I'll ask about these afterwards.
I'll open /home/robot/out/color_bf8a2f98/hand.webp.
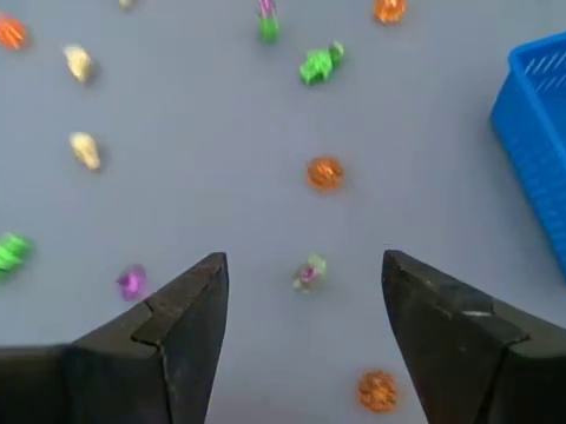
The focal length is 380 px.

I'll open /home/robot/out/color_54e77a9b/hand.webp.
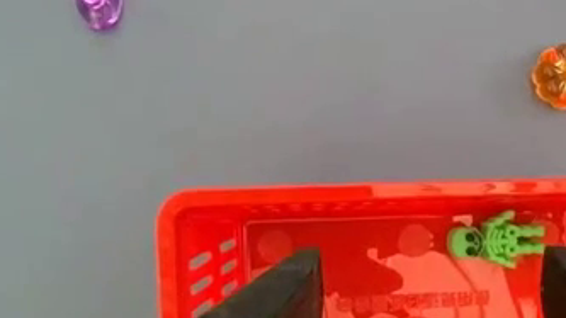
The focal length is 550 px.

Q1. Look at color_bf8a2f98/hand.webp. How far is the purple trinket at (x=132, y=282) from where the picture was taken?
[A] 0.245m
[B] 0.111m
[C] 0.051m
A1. [A]

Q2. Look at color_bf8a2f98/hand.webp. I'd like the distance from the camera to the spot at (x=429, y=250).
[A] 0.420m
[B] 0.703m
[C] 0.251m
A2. [C]

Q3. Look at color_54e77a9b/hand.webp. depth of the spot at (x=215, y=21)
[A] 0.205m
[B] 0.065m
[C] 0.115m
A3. [A]

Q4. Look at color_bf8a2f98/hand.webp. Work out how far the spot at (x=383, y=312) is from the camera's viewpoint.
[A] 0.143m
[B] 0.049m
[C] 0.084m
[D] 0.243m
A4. [D]

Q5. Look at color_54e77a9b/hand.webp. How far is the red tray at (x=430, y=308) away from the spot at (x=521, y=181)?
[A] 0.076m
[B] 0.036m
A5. [A]

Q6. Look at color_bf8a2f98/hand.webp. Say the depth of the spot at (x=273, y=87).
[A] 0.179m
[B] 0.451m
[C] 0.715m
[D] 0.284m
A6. [D]

